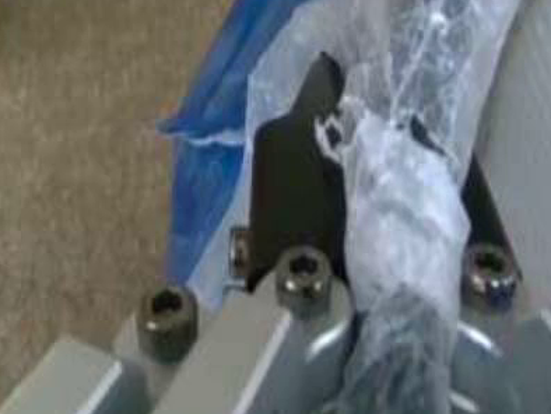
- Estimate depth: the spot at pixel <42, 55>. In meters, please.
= 0.419
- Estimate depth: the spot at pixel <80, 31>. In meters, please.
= 0.431
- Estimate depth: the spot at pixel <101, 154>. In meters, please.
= 0.411
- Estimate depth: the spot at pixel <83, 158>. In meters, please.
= 0.408
